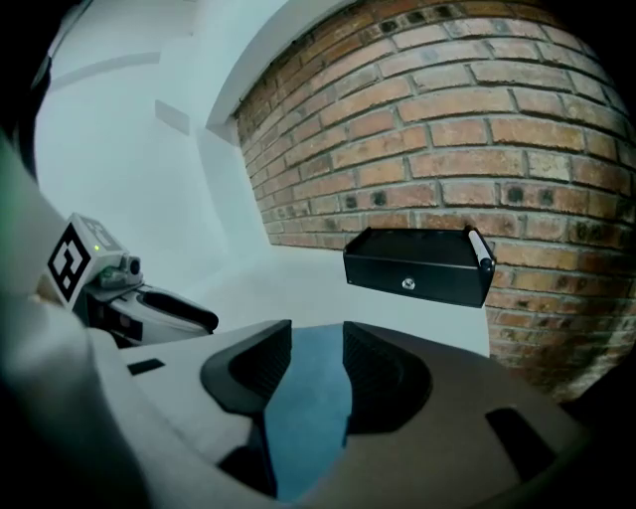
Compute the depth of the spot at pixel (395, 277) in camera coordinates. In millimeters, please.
229 millimeters
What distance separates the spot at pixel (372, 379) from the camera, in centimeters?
7.4 centimeters
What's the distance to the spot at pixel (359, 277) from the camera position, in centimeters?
27.9 centimeters
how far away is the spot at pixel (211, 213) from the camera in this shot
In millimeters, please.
584 millimeters
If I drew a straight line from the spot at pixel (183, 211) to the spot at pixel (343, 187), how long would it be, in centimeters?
65.1 centimeters
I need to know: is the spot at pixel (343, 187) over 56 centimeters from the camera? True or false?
false
